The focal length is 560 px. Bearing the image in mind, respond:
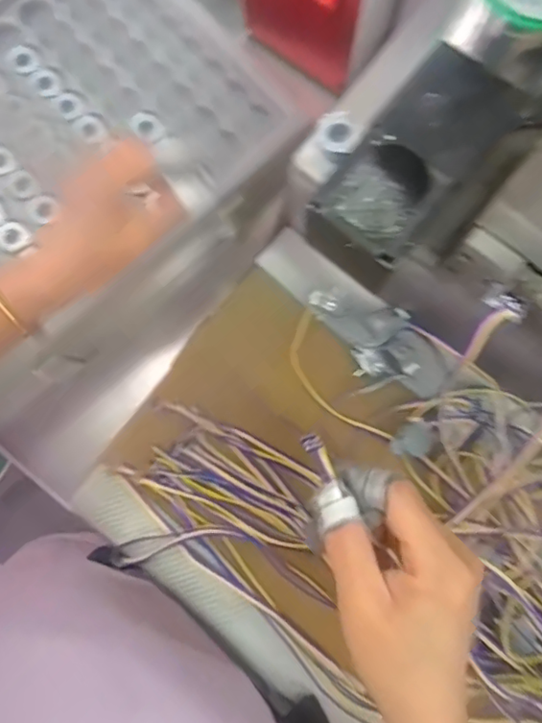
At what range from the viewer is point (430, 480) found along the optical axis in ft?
1.39

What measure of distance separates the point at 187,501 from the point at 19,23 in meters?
0.44

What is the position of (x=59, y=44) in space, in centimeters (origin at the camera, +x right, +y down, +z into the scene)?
(-18.6, -27.9, 47.1)

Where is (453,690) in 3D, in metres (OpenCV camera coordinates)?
(0.077, 0.137, 0.247)

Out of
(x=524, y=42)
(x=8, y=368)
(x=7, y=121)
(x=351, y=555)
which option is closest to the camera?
(x=351, y=555)

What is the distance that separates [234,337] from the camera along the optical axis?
426 millimetres

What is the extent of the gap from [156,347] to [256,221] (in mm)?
165

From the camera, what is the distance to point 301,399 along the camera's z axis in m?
0.43

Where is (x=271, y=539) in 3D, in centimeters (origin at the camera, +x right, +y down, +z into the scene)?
(0.1, 12.6, 41.3)

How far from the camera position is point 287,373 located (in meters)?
0.43

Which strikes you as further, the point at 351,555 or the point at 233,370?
the point at 233,370

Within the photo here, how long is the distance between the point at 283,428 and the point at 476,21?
291mm

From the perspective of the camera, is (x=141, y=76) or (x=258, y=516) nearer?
(x=258, y=516)

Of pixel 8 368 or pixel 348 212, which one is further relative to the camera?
pixel 8 368

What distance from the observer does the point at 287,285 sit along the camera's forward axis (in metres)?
0.42

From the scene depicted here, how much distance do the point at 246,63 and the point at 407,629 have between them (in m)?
0.45

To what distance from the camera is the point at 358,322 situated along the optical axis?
1.374 feet

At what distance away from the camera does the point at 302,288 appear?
0.42m

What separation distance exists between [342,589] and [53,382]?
0.31m

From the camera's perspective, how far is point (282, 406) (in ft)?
1.40

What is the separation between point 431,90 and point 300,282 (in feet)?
0.59

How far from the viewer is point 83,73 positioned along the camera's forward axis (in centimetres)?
46.7

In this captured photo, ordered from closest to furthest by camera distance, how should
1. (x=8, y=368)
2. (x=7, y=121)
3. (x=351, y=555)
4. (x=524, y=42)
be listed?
(x=351, y=555) → (x=524, y=42) → (x=8, y=368) → (x=7, y=121)
